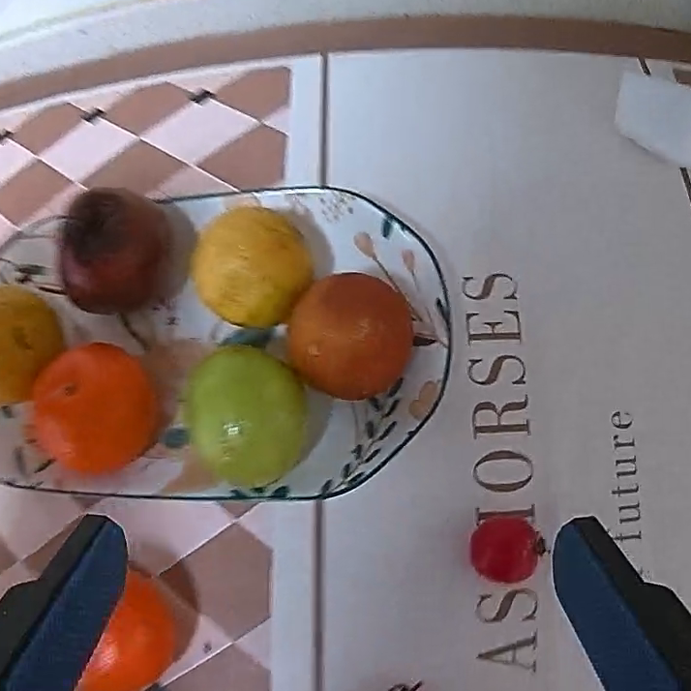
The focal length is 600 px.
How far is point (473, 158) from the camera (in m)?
0.333
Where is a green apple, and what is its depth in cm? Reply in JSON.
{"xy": [248, 417], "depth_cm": 23.9}
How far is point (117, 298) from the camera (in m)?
0.275
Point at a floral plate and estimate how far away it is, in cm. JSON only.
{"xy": [420, 420], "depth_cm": 25.8}
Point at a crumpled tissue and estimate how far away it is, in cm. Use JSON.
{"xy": [676, 120], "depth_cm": 31.6}
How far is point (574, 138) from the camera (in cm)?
33.1
